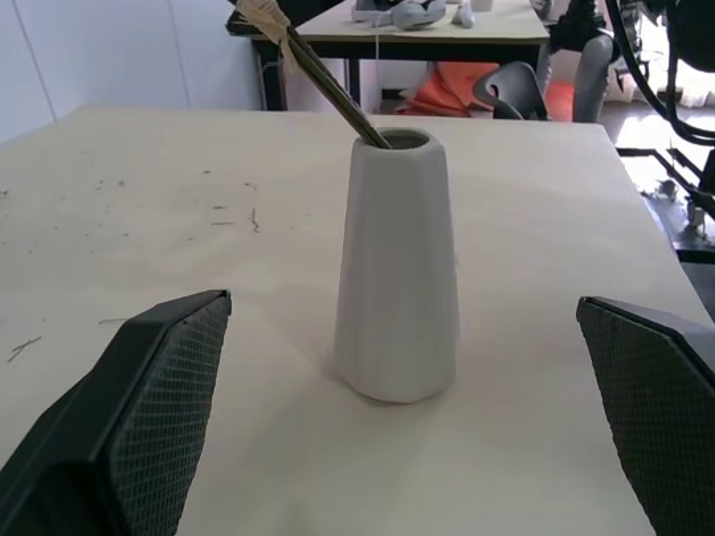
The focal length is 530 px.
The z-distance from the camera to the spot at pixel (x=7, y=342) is 342 millimetres.
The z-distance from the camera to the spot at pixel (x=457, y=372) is 303 millimetres.
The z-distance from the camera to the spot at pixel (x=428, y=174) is 239 millimetres.
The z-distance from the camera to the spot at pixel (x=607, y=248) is 425 millimetres.
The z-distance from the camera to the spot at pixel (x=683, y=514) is 68 millimetres.
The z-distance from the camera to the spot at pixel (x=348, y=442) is 264 millimetres.
